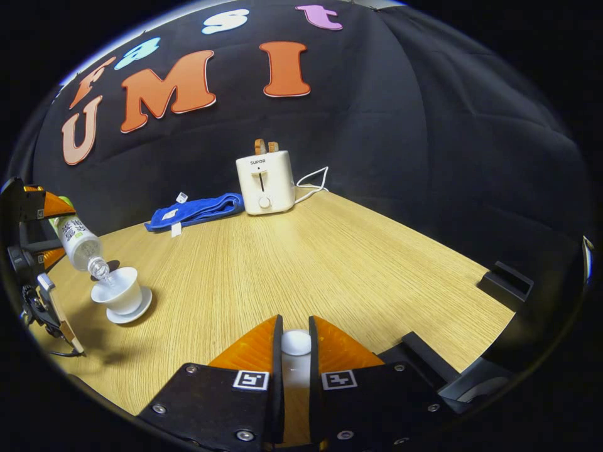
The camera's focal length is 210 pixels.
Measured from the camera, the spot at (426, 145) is 604 millimeters away.
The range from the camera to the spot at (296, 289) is 231 millimeters.
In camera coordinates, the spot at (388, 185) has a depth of 753 millimeters.
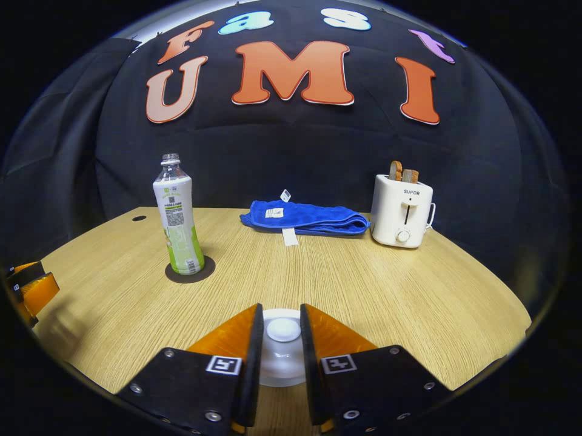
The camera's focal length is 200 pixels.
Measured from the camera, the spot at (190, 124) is 536 millimeters away.
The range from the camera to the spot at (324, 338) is 91 millimeters.
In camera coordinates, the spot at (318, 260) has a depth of 368 millimeters.
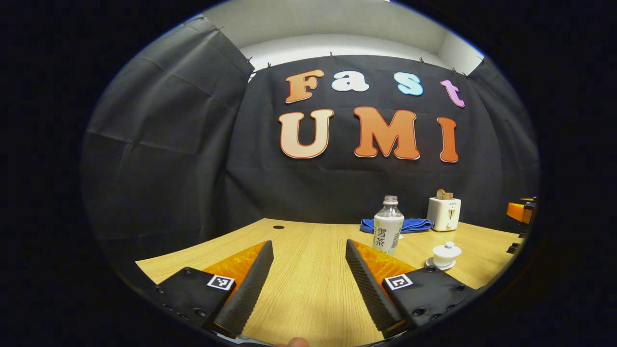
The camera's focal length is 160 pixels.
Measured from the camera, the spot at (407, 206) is 719 millimeters away.
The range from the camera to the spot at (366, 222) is 720 millimeters.
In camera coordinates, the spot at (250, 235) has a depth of 516 millimeters.
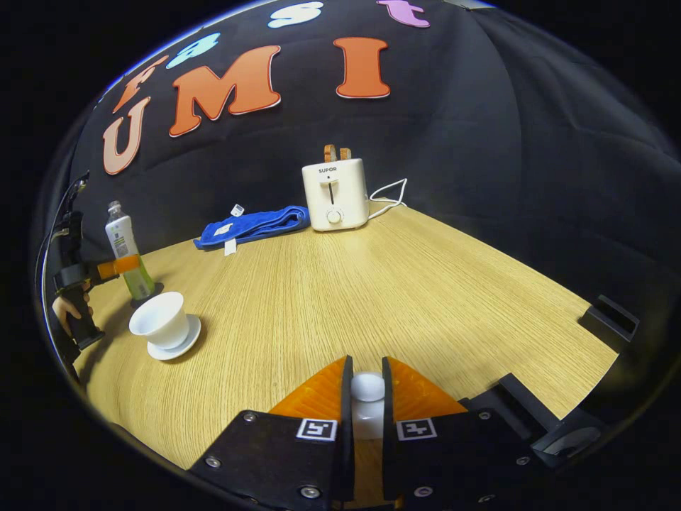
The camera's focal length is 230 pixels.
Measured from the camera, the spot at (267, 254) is 448 millimeters away.
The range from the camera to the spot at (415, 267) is 307 millimeters.
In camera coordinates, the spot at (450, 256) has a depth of 322 millimeters.
